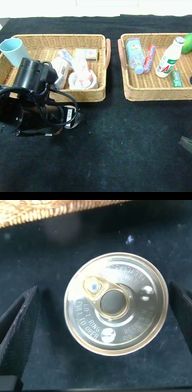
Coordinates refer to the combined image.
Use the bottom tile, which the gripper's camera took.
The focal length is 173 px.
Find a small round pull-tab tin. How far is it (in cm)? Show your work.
Location: (116, 304)
Opposite edges: (64, 304), (167, 304)
Size in pixels = 167 - 64 = 103 px
Actual size: about 6.0 cm
Distance from the camera = focal length * actual size / size in pixels = 173 * 6.0 / 103 = 10.1 cm
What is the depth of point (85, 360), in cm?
15.0
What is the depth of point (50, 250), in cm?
12.9
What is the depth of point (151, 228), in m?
0.133
